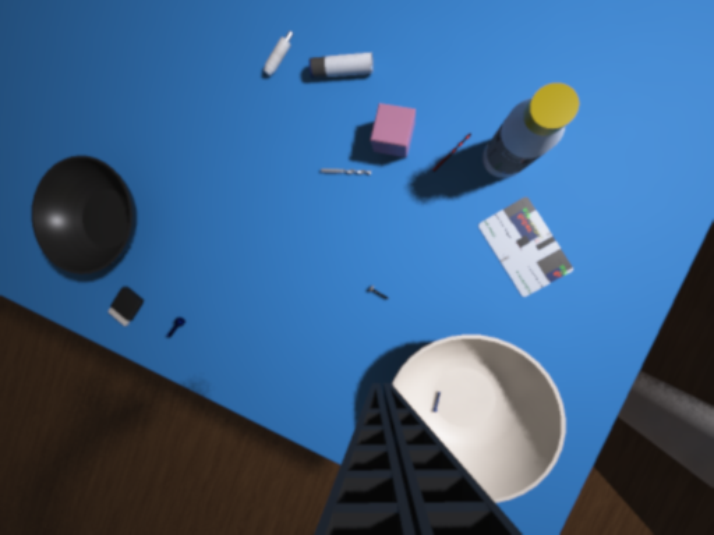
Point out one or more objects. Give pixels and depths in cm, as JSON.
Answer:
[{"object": "bottle", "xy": [530, 130], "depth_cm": 22.6}, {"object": "bowl", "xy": [488, 410], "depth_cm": 32.4}, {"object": "bolt", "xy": [176, 326], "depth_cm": 37.2}, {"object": "block", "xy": [393, 130], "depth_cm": 30.0}, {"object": "card", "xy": [525, 247], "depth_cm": 31.7}, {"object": "battery", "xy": [340, 66], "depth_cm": 32.5}]

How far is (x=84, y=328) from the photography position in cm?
40.2

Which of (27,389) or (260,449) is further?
(27,389)

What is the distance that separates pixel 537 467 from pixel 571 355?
0.355 ft

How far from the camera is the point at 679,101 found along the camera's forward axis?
293mm

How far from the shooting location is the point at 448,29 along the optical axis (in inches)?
12.72

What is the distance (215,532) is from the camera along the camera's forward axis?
1.202 m

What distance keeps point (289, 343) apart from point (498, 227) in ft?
0.837

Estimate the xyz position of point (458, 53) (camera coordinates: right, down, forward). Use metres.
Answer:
(0.102, -0.216, 0.322)

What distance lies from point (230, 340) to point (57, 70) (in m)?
0.401

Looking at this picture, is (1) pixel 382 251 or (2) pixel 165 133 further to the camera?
(2) pixel 165 133

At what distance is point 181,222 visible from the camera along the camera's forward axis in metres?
0.376

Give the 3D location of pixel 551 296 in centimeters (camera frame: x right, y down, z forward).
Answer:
(19.2, 2.8, 31.6)

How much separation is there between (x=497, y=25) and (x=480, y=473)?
0.436 meters

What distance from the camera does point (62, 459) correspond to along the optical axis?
1.302m

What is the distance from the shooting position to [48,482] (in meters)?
1.316

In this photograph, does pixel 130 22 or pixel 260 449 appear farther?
pixel 260 449

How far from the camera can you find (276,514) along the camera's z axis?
1.161 meters
